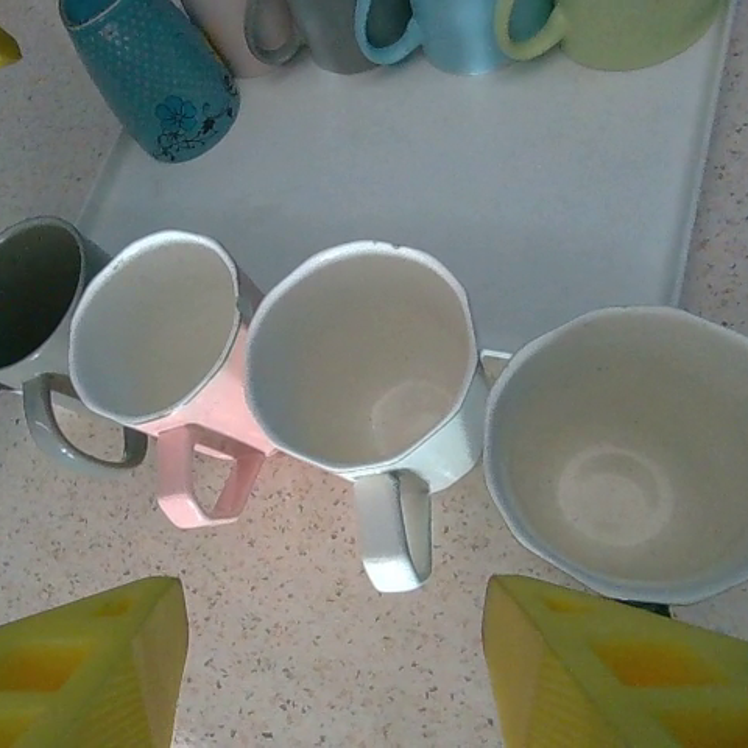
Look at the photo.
Operator: Suppose something hits the pale green mug at [608, 35] on the side next to the light blue mug at [452, 30]. Does the pale green mug at [608, 35] move right or left in the image?
Robot: right
Operator: If the image were rotated 180 degrees in its own plane, which side of the pale green mug at [608, 35] would the light blue mug at [452, 30] be on, right or left?
Robot: right
Operator: If you guide a person facing the camera toward the white tray at [546, 175] by clock directions, with 12 straight ahead, is it closer to 3 o'clock or 9 o'clock?
Robot: 9 o'clock
